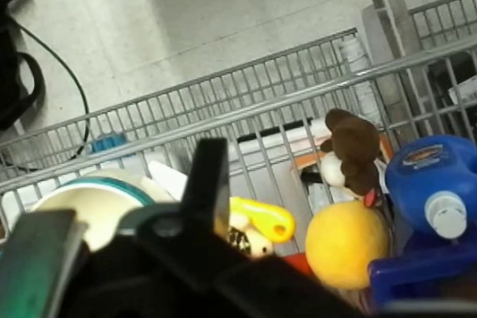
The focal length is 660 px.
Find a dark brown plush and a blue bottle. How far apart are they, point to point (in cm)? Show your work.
Dark brown plush: at (354, 140), depth ≈ 48.3 cm
Blue bottle: at (442, 178), depth ≈ 42.5 cm
Offset across the image ≈ 5.5 cm
Depth offset = 48.3 - 42.5 = 5.8 cm
Distance = √(offset across the image² + depth offset²) = √(5.5² + 5.8²) = 8.0 cm
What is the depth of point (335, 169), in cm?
49.4
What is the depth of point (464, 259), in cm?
38.6
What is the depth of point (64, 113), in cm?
131.3
